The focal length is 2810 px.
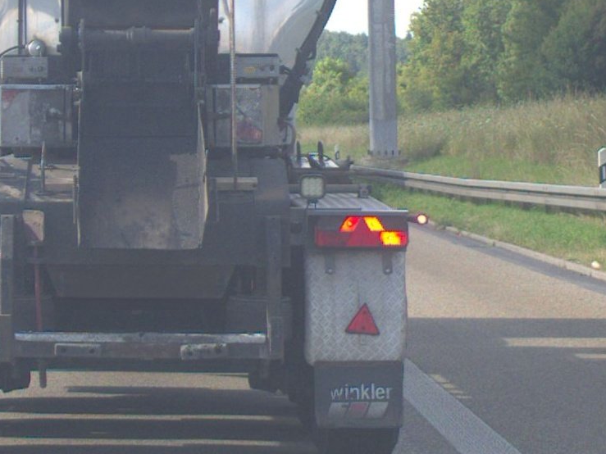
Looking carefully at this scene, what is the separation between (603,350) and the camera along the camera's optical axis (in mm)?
20499

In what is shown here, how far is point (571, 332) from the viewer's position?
73.5ft

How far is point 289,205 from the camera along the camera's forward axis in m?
12.6

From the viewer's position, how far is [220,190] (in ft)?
41.4

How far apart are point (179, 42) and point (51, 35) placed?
643 mm

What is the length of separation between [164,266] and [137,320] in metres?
2.82

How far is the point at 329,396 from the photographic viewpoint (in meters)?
13.0

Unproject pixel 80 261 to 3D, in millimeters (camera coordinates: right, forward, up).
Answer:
(-987, 12466, -150)

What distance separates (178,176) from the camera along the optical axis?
1279cm

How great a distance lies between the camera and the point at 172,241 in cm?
1235

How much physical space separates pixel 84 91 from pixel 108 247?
36.9 inches

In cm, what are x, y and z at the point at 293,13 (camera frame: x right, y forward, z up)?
(-5, 1320, 100)

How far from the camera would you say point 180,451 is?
13183mm

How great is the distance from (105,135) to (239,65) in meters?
0.74

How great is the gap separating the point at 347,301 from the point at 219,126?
3.43 feet

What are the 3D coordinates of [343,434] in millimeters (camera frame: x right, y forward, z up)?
(176, 12476, -912)

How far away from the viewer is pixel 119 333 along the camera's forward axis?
14303 millimetres
